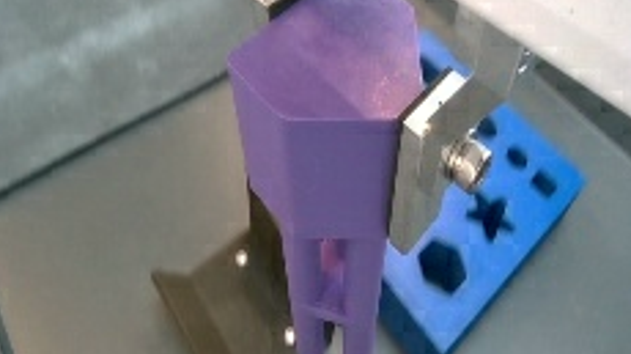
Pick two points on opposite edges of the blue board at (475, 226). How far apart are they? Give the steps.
Real span ≈ 22.8 cm
Opposite edges: (390, 333), (545, 140)
Span in the image = √((545 - 390)² + (333 - 140)²) = 248 px
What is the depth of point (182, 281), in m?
0.378
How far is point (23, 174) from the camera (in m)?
0.426
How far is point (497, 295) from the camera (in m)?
0.388
